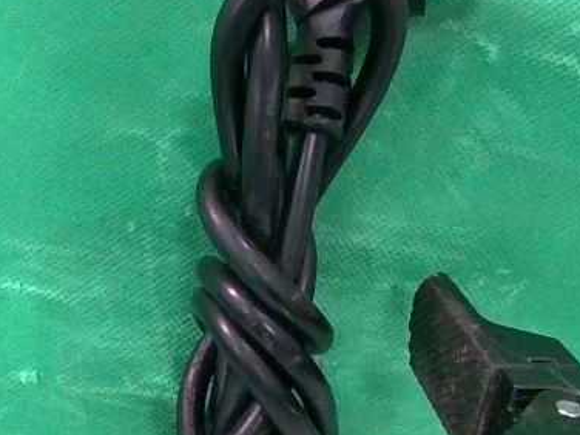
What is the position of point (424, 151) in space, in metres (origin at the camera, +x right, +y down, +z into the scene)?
(0.031, -0.015, 0.171)

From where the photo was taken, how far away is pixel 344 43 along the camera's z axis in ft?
0.444

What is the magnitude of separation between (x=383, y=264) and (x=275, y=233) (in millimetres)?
41

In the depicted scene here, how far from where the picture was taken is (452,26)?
16.8 cm

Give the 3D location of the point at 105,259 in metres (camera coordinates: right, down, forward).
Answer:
(-0.046, 0.010, 0.162)

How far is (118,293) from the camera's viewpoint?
0.537 ft

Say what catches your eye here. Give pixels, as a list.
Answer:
- coiled data cable (264, 329)

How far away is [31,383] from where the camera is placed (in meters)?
0.164

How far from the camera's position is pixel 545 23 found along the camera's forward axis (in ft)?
0.557

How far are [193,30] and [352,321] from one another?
0.267 feet

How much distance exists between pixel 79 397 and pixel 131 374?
0.015 m

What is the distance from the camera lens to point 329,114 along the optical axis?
0.137m

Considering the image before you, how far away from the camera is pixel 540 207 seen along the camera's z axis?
175 mm

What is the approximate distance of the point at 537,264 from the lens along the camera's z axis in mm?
176

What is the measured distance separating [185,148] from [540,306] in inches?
3.73
